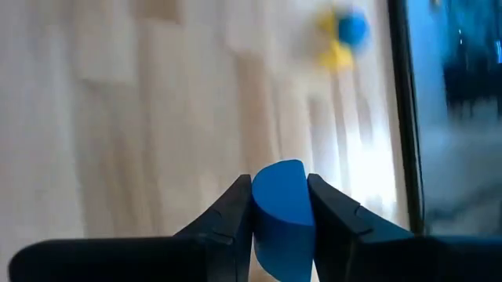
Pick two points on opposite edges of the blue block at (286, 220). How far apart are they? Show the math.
Actual size ~ 1.9 cm
Edge pixels: (255, 222), (313, 220)
Size in pixels = sqrt((313 - 255)**2 + (222 - 220)**2) = 58 px
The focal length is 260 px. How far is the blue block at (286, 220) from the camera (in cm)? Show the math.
Distance = focal length * actual size / size in pixels = 260 * 1.9 / 58 = 8.5 cm
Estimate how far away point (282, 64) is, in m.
0.276
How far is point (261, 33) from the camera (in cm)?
26.3
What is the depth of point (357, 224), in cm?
6.4
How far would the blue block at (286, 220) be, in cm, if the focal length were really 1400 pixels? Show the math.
Distance = focal length * actual size / size in pixels = 1400 * 1.9 / 58 = 45.9 cm
